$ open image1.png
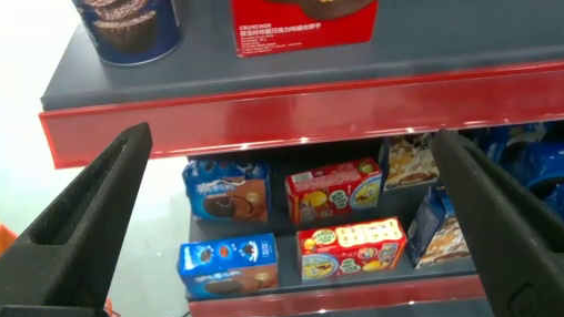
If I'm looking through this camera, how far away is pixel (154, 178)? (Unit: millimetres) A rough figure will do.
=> 1431 mm
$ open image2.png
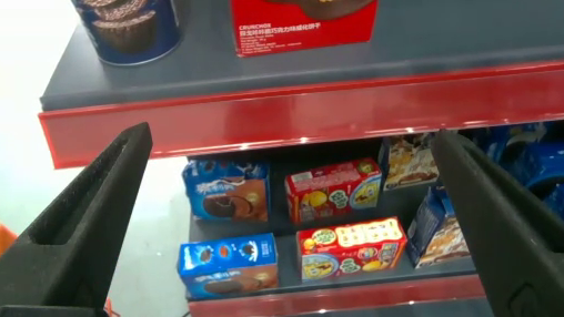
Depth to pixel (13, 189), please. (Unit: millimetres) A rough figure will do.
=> 1416 mm
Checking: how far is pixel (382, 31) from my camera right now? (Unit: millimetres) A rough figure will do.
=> 271 mm
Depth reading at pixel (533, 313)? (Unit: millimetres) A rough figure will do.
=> 80 mm
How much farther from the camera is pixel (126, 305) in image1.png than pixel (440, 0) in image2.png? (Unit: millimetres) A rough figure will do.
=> 850 mm
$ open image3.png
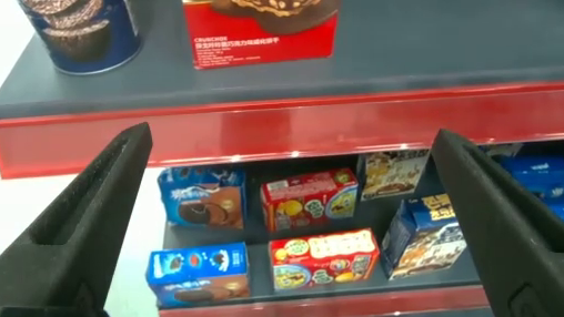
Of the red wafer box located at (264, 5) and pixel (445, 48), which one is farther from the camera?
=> pixel (445, 48)
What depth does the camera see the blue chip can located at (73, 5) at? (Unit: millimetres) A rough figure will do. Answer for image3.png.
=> 217 mm
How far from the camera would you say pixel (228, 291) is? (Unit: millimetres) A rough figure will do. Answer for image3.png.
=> 515 mm
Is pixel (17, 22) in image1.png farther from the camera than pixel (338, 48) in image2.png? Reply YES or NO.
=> YES
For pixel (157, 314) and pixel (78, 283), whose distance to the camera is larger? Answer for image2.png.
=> pixel (157, 314)
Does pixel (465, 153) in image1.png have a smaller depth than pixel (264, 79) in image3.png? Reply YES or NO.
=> YES
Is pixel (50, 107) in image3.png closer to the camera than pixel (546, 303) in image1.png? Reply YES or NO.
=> NO
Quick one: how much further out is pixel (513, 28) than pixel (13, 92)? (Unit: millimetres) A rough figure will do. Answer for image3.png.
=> 45 mm
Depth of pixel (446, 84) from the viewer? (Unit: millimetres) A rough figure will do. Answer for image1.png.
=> 248 mm
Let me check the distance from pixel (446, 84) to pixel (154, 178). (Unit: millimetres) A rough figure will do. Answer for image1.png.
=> 1342 mm
